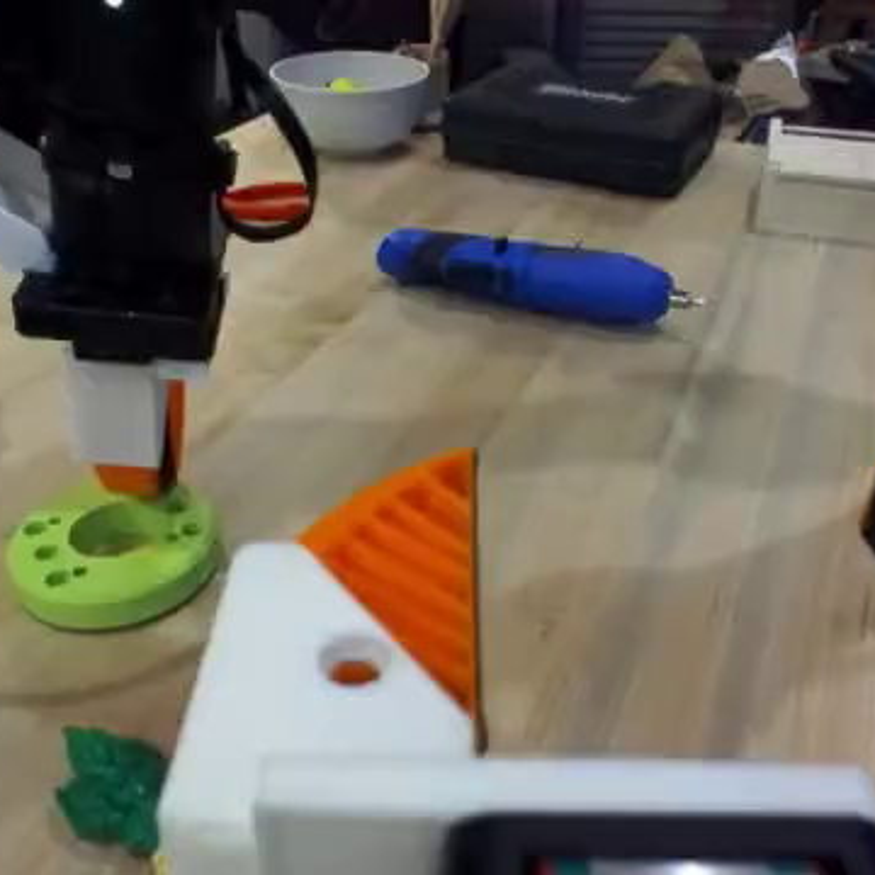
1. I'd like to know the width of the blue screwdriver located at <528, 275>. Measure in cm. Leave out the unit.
4.5
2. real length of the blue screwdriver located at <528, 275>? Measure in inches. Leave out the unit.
9.1
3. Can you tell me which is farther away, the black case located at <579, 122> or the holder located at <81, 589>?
black case
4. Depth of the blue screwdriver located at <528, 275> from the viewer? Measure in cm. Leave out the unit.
58.5
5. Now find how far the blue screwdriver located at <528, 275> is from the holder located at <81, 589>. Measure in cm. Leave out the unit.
34.3
